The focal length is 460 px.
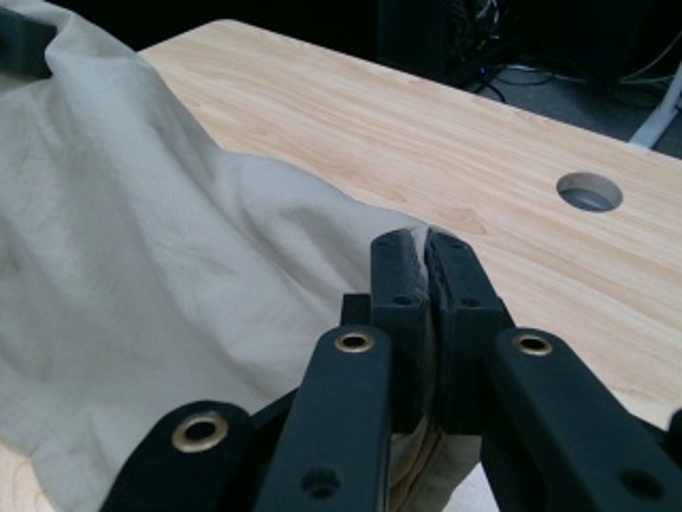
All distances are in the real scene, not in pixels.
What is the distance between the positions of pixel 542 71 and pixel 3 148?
200.6 centimetres

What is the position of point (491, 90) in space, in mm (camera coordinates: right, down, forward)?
(579, -636, 1735)

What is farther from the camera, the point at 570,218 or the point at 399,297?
the point at 570,218

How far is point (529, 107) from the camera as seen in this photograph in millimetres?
1634

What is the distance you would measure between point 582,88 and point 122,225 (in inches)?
75.97

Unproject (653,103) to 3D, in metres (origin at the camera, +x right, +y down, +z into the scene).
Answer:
(1.136, -0.556, 1.587)

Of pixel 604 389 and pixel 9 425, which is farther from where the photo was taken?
pixel 9 425

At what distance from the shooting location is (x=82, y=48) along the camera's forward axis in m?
0.200

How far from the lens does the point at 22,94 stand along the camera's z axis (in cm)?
20.4

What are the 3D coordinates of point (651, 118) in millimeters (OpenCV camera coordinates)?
(1039, -462, 1464)

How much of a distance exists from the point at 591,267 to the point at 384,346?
0.278 metres

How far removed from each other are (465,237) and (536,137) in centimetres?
14.9

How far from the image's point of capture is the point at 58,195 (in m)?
0.190

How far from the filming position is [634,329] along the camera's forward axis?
0.262 metres

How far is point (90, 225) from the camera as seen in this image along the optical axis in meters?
0.183

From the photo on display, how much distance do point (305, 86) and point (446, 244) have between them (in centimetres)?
44.7

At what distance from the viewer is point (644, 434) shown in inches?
1.99

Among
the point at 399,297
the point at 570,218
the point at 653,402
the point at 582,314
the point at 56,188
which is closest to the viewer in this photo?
the point at 399,297

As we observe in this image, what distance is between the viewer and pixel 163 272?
0.528 feet

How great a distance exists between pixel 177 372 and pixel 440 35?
1.556 m

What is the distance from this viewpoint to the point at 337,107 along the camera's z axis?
0.468 metres

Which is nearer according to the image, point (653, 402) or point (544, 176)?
point (653, 402)

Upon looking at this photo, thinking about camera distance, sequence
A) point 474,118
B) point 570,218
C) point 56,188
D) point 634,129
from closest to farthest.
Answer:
1. point 56,188
2. point 570,218
3. point 474,118
4. point 634,129
